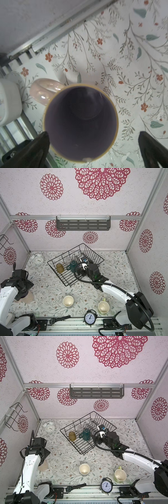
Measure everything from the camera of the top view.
How far do I shift left or right to line up with the pink mug located at [80, 116] (centimeters)? Return JSON. Use signs: + is right.
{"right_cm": -3.7}
What distance separates the pink mug located at [80, 116] from the camera (centimeters)? Return JSON.
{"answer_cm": 21.8}
